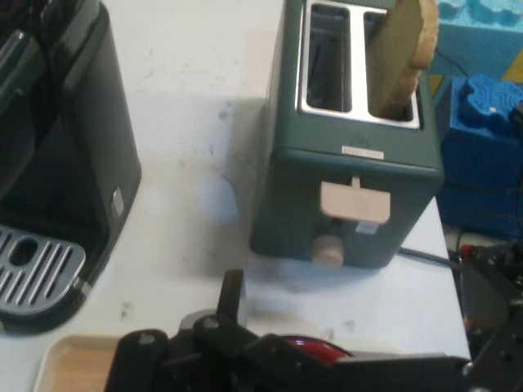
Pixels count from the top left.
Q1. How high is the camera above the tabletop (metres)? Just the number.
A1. 0.418

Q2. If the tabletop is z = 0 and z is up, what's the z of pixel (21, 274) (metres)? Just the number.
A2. 0.019

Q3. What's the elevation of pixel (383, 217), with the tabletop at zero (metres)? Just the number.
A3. 0.140

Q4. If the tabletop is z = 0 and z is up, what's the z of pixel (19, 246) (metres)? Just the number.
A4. 0.017

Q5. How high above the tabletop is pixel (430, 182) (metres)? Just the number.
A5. 0.146

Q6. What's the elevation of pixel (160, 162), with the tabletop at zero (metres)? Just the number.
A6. 0.000

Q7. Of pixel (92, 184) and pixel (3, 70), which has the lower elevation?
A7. pixel (92, 184)

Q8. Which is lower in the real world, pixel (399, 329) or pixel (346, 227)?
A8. pixel (399, 329)

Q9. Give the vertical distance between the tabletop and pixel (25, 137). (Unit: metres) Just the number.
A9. 0.165

